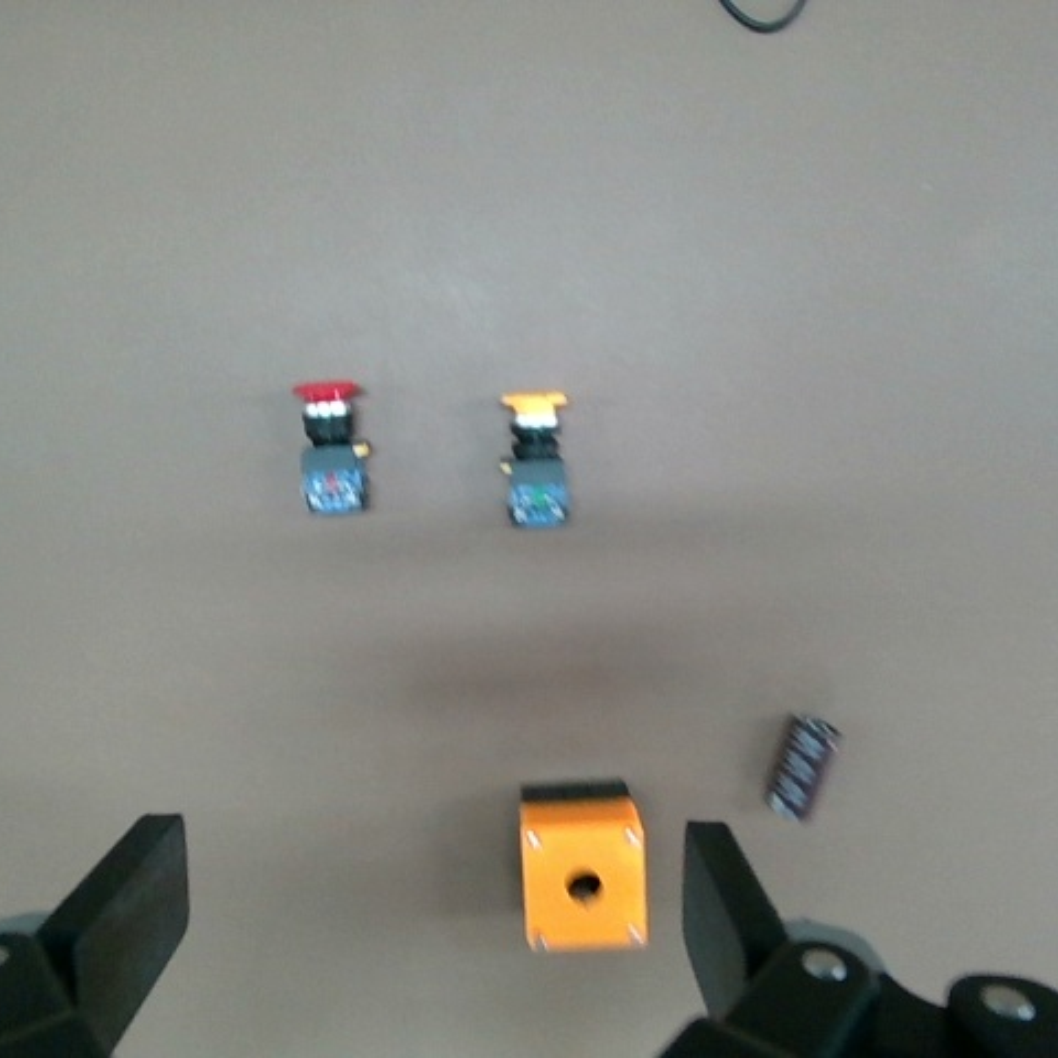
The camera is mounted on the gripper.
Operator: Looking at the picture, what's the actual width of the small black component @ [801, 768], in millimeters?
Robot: 33 mm
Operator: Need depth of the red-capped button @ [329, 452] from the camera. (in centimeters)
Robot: 51.0 cm
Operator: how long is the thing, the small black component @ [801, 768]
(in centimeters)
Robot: 6.8 cm
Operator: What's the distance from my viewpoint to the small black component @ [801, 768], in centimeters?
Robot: 54.5 cm
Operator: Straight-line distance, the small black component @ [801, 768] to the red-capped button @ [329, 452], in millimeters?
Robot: 357 mm
